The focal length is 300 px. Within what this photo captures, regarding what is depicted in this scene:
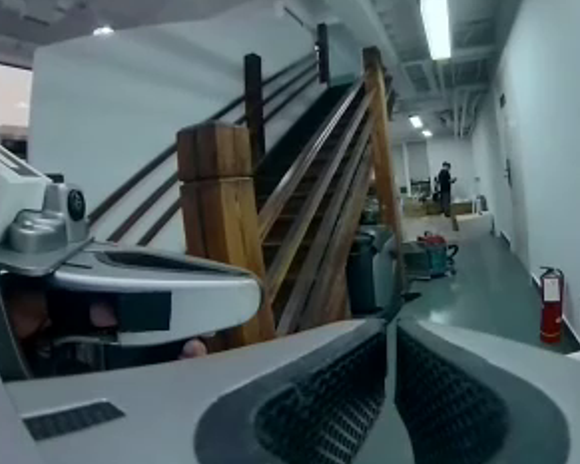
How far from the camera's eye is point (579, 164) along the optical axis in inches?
37.88

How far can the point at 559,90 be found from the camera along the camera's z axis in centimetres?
102.3

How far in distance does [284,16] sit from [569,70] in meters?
4.14

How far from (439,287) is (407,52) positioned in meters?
2.75

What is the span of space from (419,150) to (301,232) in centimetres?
443.0

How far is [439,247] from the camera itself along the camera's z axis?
2910mm

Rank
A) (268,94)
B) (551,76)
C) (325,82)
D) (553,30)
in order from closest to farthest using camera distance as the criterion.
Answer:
(553,30) < (551,76) < (268,94) < (325,82)

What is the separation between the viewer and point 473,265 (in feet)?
10.07

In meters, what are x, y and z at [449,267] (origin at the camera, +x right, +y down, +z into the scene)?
(1.697, 0.450, 3.007)

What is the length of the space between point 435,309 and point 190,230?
213.1 centimetres

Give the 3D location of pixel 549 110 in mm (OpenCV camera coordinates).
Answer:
(1490, -686, 1228)

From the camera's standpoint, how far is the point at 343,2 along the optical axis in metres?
1.83

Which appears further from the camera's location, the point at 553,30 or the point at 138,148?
the point at 138,148

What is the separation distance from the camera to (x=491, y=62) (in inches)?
106.10

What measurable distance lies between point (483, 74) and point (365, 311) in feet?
11.55

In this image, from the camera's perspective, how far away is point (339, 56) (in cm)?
506.5

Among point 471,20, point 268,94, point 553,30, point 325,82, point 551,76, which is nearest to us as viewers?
point 553,30

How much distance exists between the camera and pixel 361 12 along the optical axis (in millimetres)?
1953

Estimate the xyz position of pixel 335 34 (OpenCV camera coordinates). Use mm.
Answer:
(671, -3724, 4966)

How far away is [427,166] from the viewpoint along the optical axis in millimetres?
4873

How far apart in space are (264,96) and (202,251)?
10.293ft

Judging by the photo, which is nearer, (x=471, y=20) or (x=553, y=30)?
(x=553, y=30)

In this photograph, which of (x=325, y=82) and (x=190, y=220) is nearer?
(x=190, y=220)
